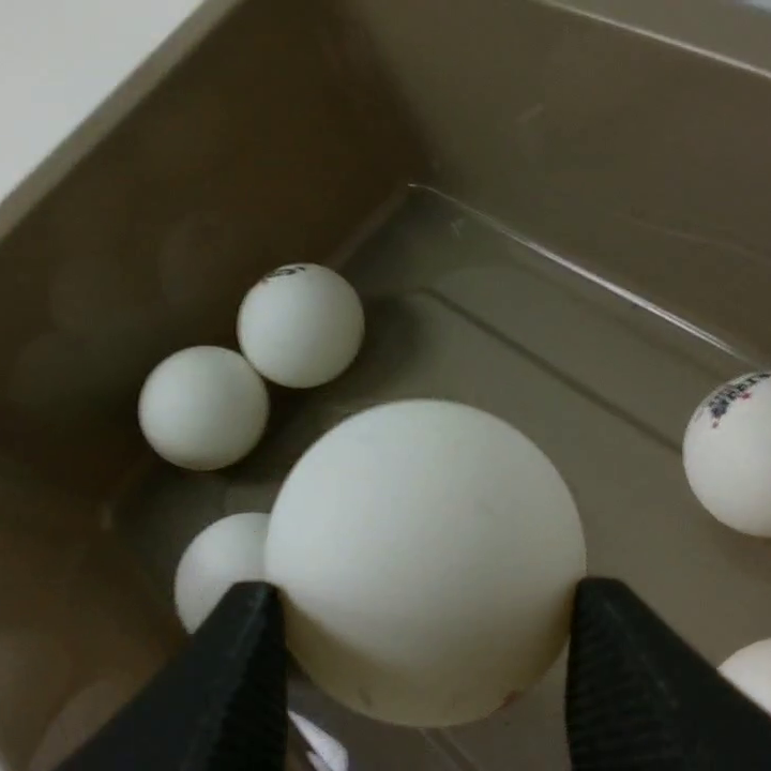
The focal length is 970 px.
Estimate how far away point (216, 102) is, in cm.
29.0
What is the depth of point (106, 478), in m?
0.32
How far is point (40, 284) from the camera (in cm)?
28.0
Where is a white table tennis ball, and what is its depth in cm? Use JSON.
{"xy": [423, 549], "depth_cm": 10.9}
